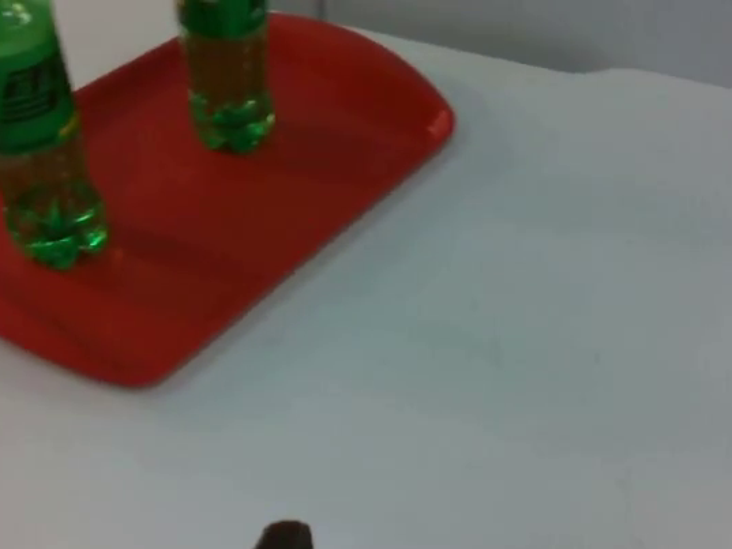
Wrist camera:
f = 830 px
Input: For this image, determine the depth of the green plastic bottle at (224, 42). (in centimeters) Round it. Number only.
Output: 56
